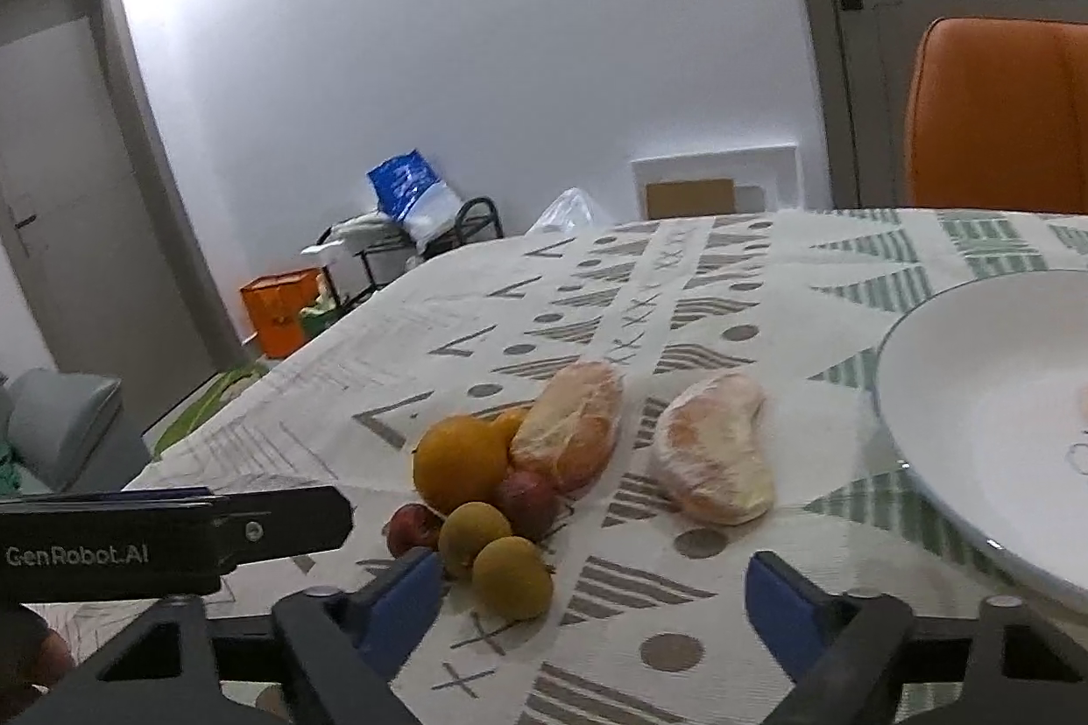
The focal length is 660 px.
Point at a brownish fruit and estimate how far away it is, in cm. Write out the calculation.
Position in the image: (526, 498)
Endpoints: (503, 480), (550, 527)
Size in pixels = √((550 - 503)² + (527 - 480)²) = 66 px
Real size ≈ 2.4 cm
Distance from the camera = focal length × real size / size in pixels = 660 × 2.4 / 66 = 24.0 cm
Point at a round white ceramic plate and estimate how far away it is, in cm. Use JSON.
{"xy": [984, 383], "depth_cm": 23.3}
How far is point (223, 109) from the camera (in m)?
2.080
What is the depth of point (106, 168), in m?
1.941
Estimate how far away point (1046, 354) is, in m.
0.234
